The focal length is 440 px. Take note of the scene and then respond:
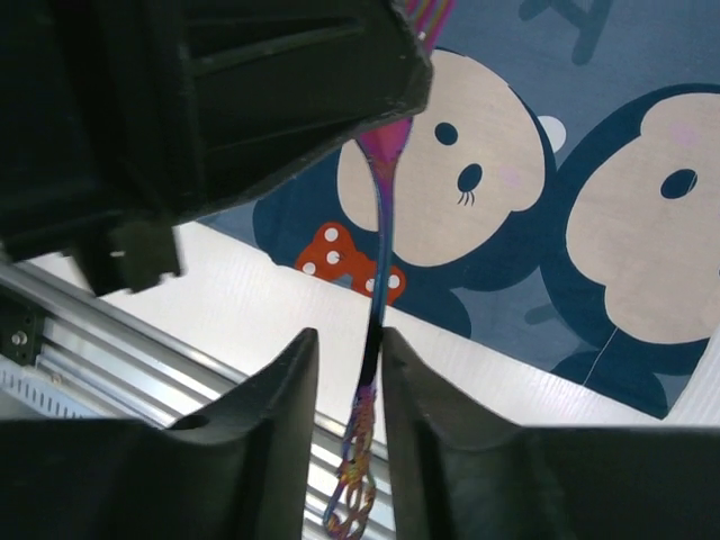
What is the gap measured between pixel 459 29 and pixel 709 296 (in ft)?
0.714

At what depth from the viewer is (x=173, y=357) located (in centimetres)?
39.4

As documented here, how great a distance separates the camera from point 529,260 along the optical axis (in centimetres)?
28.3

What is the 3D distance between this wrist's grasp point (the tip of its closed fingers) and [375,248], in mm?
169

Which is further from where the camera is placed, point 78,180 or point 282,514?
point 282,514

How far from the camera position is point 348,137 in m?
0.100

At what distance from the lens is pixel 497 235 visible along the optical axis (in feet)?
0.938

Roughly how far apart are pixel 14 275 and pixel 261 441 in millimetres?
504

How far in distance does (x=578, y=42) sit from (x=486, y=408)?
0.827 feet

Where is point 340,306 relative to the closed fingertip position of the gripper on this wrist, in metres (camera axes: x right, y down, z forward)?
(-0.011, 0.004, 0.183)

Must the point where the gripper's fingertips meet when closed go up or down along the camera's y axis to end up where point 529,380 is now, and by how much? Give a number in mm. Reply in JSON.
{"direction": "down", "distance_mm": 53}

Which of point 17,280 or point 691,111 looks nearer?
point 691,111

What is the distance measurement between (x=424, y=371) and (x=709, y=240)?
9.45 inches

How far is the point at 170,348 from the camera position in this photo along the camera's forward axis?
39.4cm

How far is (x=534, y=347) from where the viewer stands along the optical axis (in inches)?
11.50

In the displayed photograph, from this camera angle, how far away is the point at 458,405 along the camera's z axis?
0.083m

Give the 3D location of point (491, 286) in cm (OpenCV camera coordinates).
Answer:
(8.7, 0.8, 29.4)

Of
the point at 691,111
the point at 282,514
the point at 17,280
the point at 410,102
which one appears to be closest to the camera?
the point at 282,514

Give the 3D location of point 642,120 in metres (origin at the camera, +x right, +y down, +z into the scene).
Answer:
(0.161, -0.087, 0.248)

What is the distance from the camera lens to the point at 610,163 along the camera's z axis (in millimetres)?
258

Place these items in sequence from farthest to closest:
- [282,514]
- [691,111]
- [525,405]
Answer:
1. [525,405]
2. [691,111]
3. [282,514]

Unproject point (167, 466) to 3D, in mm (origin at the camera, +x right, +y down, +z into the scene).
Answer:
(-16, 16, 37)

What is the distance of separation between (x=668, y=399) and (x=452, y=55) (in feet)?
0.833

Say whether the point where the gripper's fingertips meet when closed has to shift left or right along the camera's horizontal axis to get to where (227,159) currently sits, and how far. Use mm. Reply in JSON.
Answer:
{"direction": "left", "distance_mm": 20}

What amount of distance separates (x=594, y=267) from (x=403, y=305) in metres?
0.125

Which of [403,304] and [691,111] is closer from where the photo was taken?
[691,111]

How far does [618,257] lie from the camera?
266 mm
